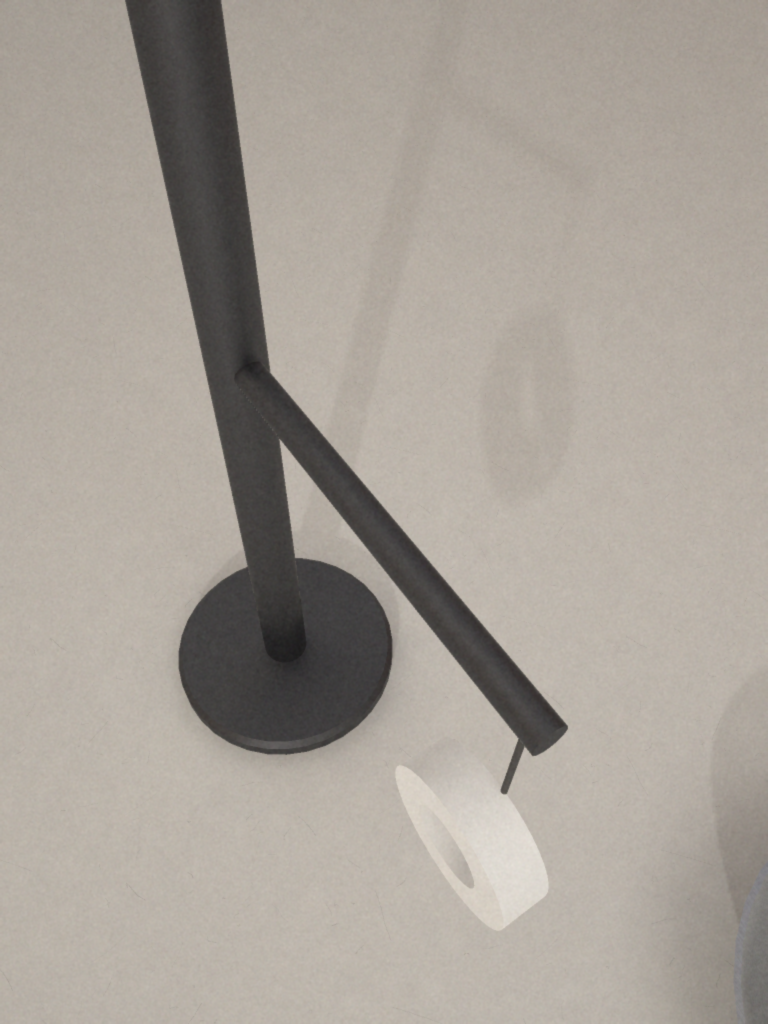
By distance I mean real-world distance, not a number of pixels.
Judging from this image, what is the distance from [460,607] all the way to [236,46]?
3.090 feet

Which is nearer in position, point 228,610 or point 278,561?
point 278,561

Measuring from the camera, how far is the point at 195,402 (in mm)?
624

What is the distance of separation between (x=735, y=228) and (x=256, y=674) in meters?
0.598

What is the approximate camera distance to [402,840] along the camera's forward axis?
1.427ft

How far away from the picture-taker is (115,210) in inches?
30.35

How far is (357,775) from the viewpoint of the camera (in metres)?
0.455

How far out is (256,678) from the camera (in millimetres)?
474

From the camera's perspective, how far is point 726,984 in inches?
15.62

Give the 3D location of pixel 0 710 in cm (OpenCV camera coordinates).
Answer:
(-21.7, 11.2, 47.6)

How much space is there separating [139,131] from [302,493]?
0.507 meters

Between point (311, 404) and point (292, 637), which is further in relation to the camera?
point (311, 404)

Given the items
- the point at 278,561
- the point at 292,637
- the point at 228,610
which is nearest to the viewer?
the point at 278,561

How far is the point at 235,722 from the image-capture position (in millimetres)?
458

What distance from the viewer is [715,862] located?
16.93 inches

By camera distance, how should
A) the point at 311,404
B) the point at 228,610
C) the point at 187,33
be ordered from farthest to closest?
the point at 311,404, the point at 228,610, the point at 187,33

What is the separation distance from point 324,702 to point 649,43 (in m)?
0.903

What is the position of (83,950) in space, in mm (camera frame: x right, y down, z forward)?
(-144, 210, 403)

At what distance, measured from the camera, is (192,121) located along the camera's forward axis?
228 mm

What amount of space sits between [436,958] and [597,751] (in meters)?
0.138

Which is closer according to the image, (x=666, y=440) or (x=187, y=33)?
(x=187, y=33)

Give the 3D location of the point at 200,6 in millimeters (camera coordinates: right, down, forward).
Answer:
(-45, -125, 208)

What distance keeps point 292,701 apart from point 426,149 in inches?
23.82
